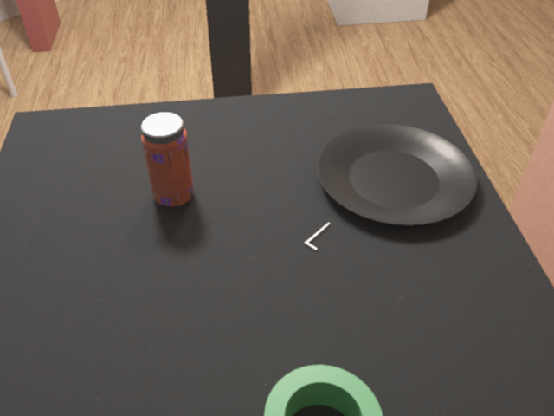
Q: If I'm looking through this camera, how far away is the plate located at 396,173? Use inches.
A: Roughly 34.4 in.
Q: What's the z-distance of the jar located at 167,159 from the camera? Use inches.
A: Roughly 29.7 in.
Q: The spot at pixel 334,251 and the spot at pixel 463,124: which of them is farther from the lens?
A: The spot at pixel 463,124.
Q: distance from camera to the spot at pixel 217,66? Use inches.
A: Roughly 80.6 in.
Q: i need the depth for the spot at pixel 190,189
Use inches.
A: Roughly 32.3 in.
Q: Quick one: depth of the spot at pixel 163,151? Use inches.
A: Roughly 29.3 in.
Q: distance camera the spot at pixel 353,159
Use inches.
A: Roughly 35.3 in.
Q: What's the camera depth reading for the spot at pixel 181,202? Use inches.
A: Roughly 32.2 in.
